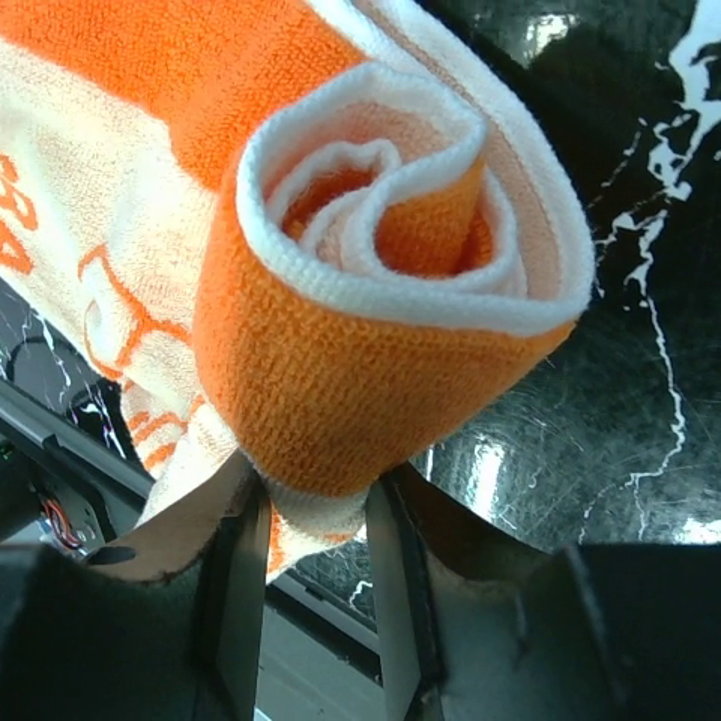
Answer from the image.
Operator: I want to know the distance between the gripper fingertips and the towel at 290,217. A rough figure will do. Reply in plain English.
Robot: The towel at 290,217 is located 0.07 meters from the end effector's fingertips.
